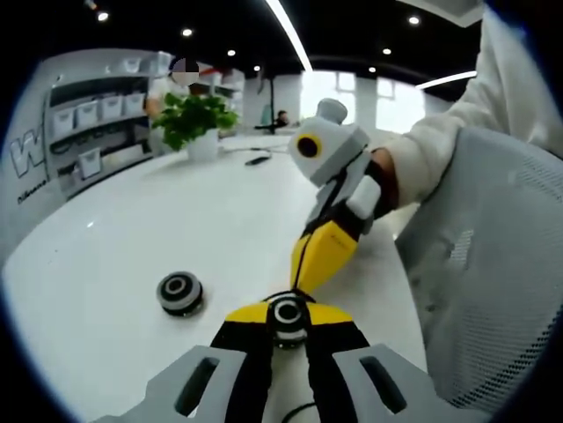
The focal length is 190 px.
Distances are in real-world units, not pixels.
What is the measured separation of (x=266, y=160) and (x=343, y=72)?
5.191 meters

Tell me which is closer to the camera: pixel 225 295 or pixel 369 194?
pixel 369 194

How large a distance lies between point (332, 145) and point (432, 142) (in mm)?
141

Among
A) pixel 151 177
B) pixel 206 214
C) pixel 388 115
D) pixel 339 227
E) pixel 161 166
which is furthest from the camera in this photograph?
pixel 388 115

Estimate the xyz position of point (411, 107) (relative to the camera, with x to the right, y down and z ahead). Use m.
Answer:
(3.517, -3.037, 3.718)

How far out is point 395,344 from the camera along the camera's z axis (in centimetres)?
10.1

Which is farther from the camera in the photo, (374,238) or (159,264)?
(374,238)

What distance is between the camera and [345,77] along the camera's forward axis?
3886 millimetres

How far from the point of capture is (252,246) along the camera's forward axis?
21.5cm

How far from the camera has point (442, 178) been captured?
0.571 feet

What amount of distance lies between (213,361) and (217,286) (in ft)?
0.382

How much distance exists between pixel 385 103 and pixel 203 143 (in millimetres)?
5280

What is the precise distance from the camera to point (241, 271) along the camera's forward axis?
0.178 metres

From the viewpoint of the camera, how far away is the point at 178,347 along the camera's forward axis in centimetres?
9.8

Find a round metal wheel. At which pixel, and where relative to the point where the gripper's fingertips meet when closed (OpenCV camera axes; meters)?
(287, 315), offset (-0.003, 0.012, 0.004)

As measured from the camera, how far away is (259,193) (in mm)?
357

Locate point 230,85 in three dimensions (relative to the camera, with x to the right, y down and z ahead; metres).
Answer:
(-1.203, -2.846, 3.243)

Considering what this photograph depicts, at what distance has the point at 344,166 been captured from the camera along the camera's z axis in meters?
0.179
